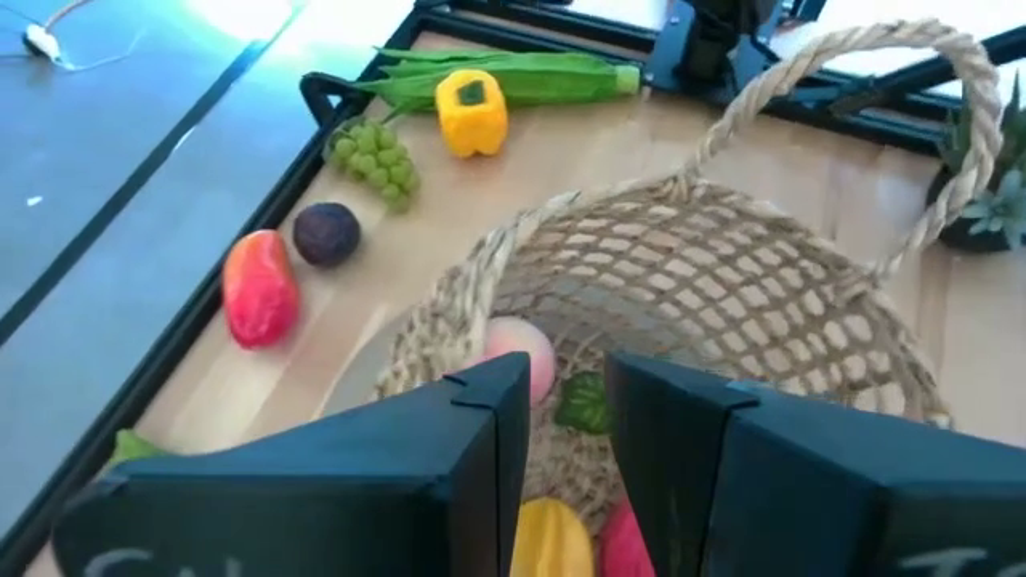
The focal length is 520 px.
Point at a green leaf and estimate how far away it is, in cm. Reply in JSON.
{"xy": [582, 411], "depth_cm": 42.4}
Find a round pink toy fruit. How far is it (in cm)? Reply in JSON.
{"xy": [626, 553], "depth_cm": 33.7}
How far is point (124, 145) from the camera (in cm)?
173.5
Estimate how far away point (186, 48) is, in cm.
197.5
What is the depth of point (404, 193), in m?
0.558
